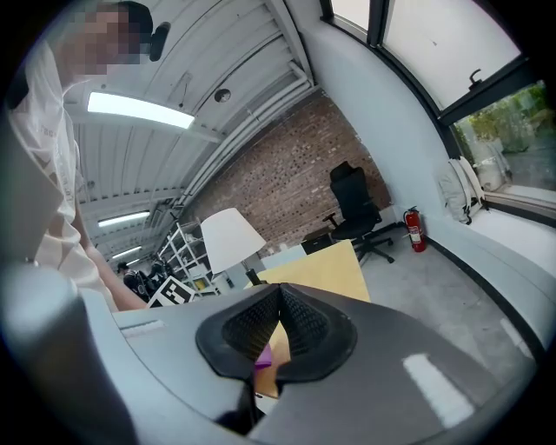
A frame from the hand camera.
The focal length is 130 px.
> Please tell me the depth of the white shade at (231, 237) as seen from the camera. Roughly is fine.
15 in
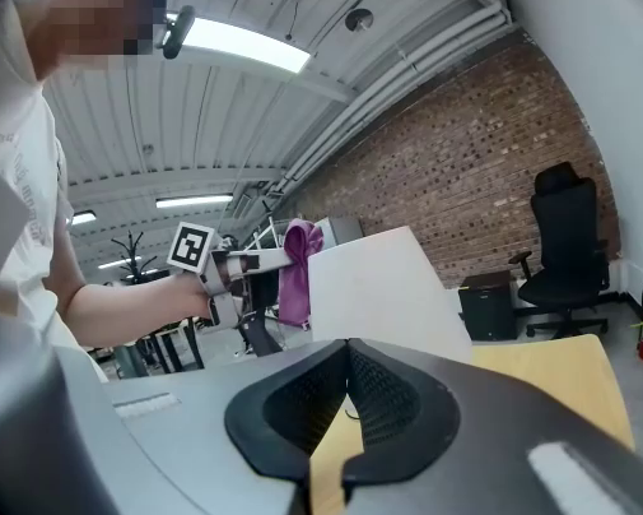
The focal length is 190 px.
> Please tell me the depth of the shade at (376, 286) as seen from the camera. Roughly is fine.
7 in
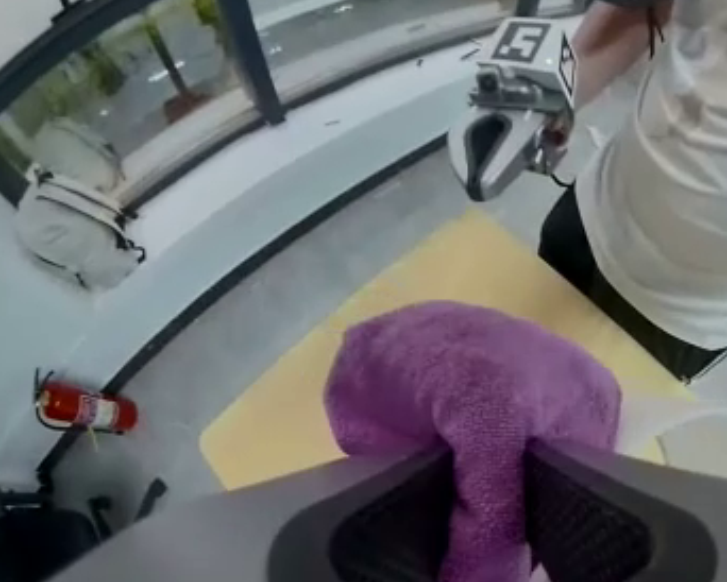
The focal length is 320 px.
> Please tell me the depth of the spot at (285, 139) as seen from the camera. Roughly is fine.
50 in
